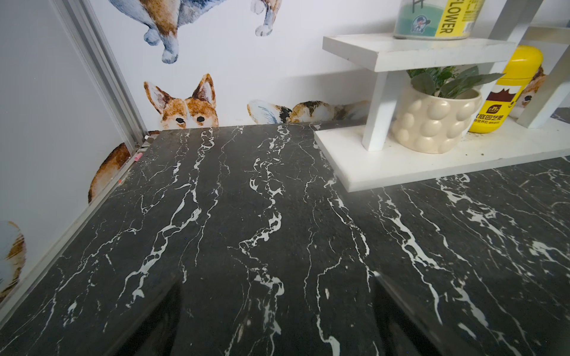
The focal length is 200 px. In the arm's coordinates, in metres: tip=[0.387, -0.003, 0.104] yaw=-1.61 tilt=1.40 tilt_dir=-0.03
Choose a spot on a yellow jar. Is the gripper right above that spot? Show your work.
Yellow jar: at (507, 85)
Spot straight below the gripper: (282, 351)
Gap right in the picture ≈ 0.351 m
Gap up in the picture ≈ 0.273 m
Picture right, in the arm's axes = (cos(yaw), sin(yaw)) = (cos(-1.61), sin(-1.61)) = (-0.039, -0.999)
Picture up, in the arm's axes = (-sin(yaw), cos(yaw)) = (0.999, -0.039)
Move = gap right × picture right + gap up × picture up = 0.351 × (-0.039, -0.999) + 0.273 × (0.999, -0.039) = (0.259, -0.361) m
Target = tip + move = (0.387, -0.003) + (0.259, -0.361) = (0.646, -0.364) m
Distance to move = √(0.259² + (-0.361)²) = 0.444 m
Lined up (within 0.02 m)? 0.444 ≥ 0.02, so no
